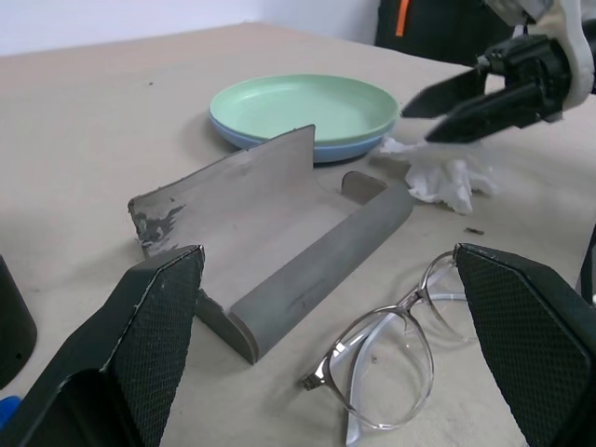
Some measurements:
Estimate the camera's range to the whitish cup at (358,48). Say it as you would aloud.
can't see any whitish cup
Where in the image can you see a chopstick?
not in view
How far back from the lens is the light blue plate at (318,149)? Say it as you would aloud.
three hundred twelve millimetres
